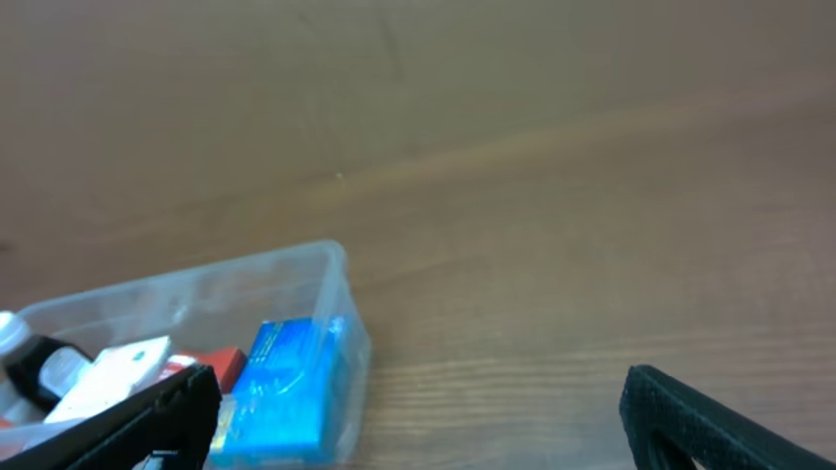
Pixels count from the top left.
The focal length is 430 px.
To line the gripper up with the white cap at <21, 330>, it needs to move 32.1 centimeters to the left.
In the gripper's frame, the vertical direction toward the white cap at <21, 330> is down.
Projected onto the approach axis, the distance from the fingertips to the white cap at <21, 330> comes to 20.3 centimeters.
